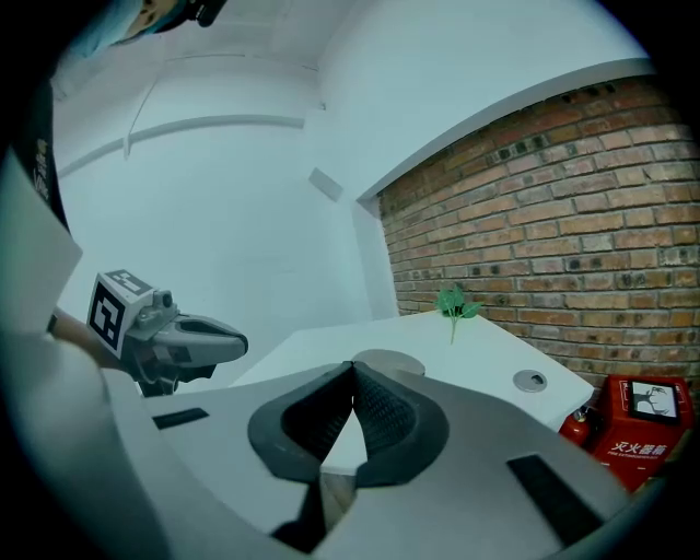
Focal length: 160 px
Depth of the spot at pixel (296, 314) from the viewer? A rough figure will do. Somewhere near 88 cm.
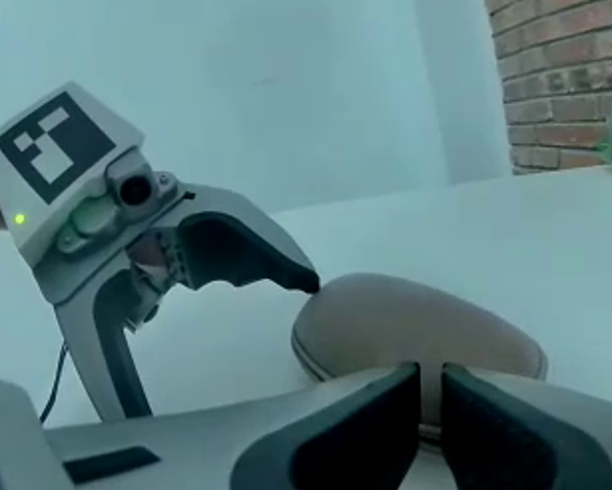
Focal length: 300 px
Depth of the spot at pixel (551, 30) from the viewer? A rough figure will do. Somewhere near 38 cm.
